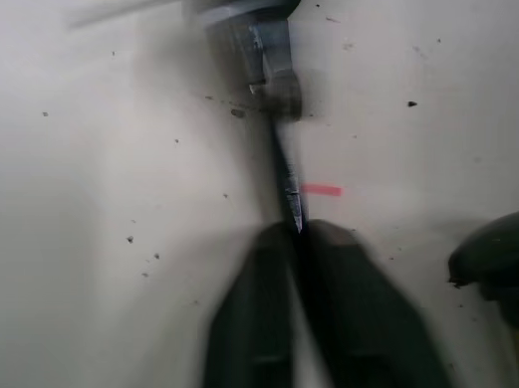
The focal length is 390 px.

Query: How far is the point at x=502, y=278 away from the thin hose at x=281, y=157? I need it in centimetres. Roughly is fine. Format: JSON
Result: {"value_cm": 6}
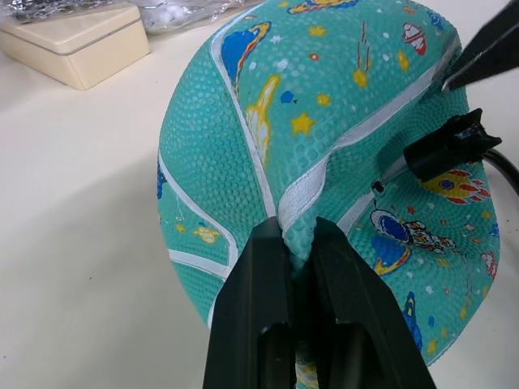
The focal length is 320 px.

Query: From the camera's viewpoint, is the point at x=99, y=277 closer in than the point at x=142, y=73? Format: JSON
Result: {"value": true}
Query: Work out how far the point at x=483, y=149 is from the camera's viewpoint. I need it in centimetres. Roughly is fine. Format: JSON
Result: {"value_cm": 12}
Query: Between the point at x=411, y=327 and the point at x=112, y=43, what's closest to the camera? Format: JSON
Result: {"value": "point at x=411, y=327"}
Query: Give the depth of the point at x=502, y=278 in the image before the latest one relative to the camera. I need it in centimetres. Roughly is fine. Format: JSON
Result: {"value_cm": 8}
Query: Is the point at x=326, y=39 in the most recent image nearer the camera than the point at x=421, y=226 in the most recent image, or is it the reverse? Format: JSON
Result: {"value": "point at x=326, y=39 in the most recent image"}
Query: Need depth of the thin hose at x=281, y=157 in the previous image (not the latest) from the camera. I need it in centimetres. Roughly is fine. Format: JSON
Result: {"value_cm": 10}
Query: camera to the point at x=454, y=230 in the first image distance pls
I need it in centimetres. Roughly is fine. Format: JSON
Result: {"value_cm": 10}
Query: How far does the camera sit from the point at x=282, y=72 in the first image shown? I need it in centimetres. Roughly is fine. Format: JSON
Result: {"value_cm": 10}
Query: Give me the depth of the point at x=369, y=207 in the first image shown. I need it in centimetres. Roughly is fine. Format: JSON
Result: {"value_cm": 10}
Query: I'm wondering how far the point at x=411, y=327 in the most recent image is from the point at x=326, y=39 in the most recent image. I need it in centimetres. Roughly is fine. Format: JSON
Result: {"value_cm": 9}
